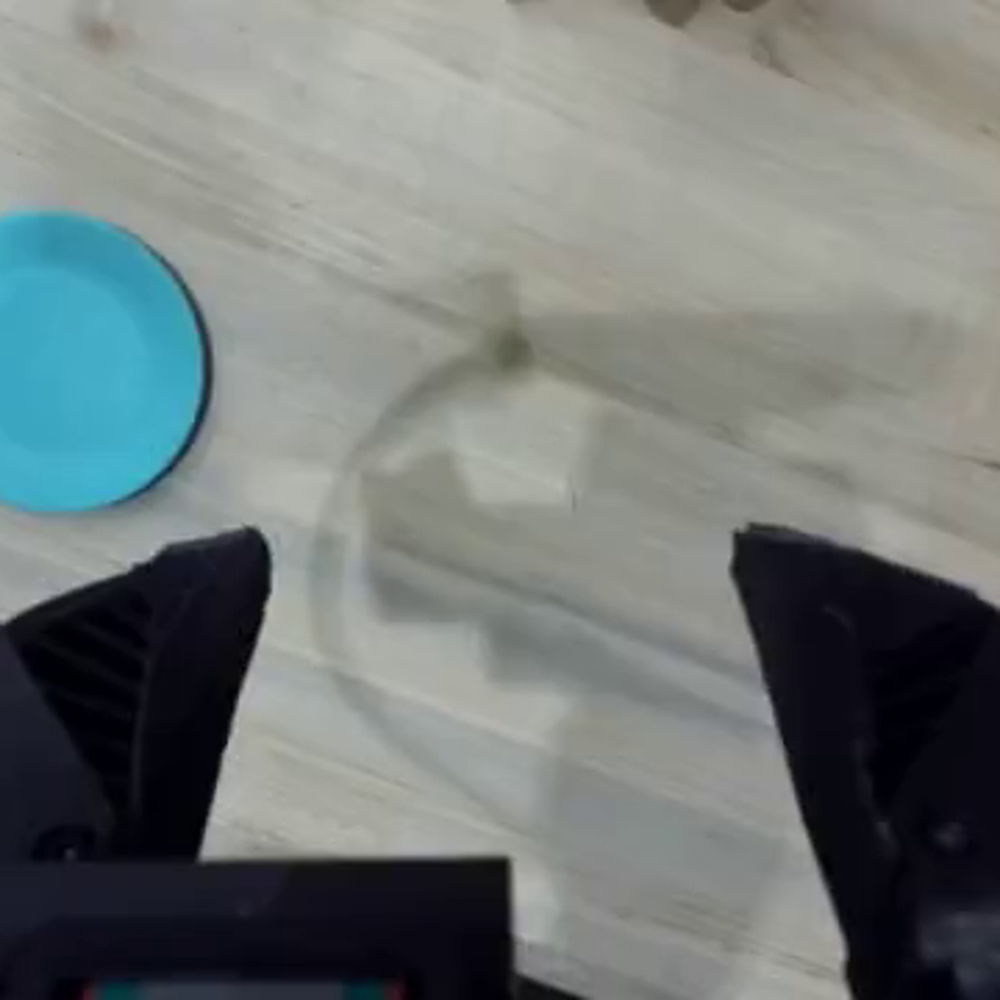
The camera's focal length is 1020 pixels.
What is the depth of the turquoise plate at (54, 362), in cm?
38.9
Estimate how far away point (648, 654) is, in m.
0.416
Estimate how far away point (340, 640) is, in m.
0.413
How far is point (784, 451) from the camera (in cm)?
40.5
